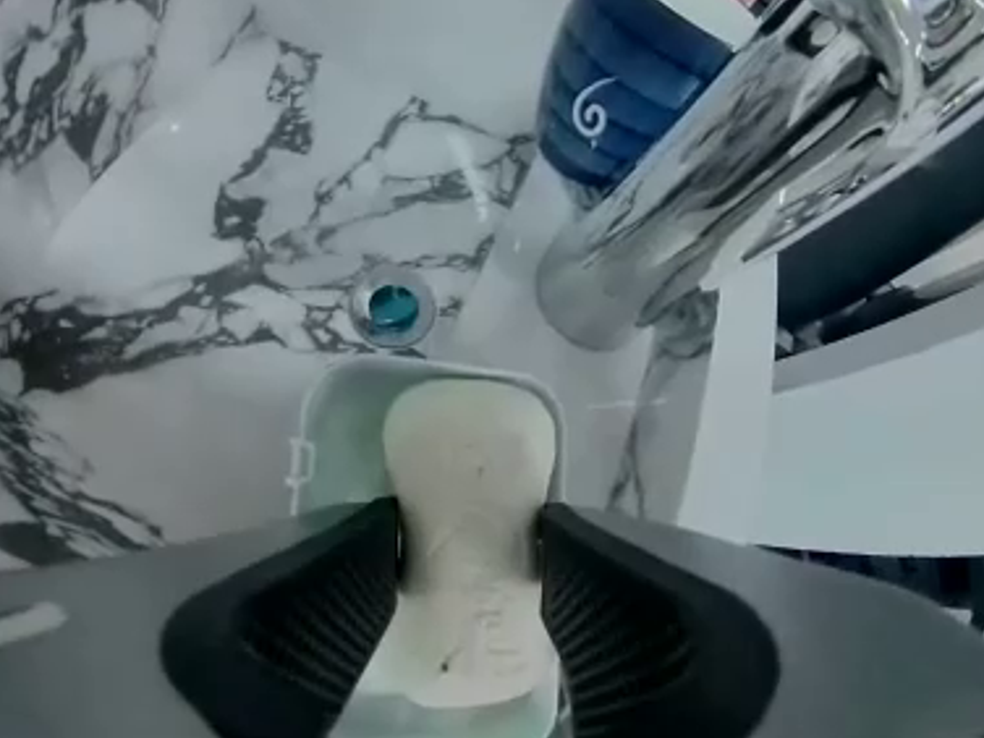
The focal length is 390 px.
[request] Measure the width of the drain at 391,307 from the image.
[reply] About 5.9 cm.
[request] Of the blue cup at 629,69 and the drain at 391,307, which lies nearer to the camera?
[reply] The blue cup is closer to the camera.
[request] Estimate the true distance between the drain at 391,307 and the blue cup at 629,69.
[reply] Just about 20.8 cm.
